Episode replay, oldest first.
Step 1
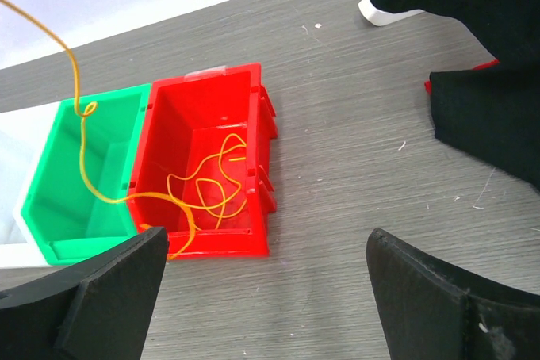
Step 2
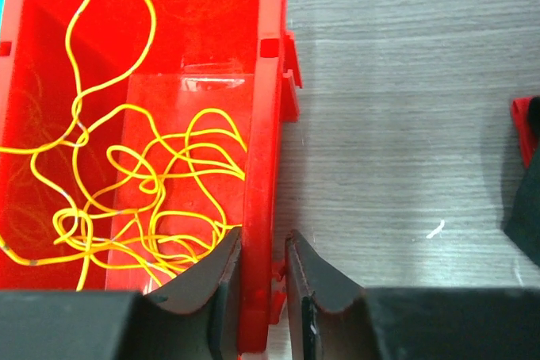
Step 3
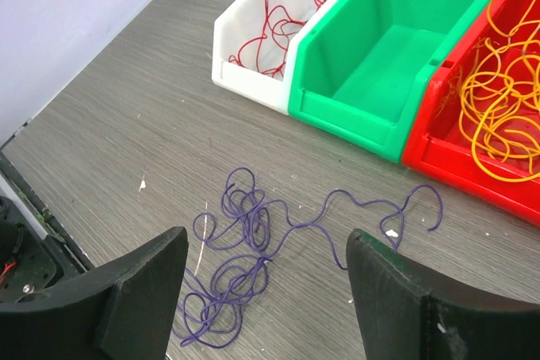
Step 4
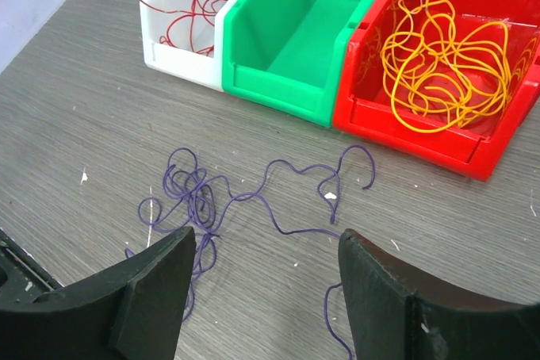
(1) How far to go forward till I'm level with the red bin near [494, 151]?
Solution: 78 mm
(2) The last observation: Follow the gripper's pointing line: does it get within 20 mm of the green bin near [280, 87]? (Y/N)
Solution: N
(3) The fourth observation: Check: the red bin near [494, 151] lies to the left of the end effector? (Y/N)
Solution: N
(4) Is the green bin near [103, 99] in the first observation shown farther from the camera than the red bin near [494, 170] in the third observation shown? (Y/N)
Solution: Y
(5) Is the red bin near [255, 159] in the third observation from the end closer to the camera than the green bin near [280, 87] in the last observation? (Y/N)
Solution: Y
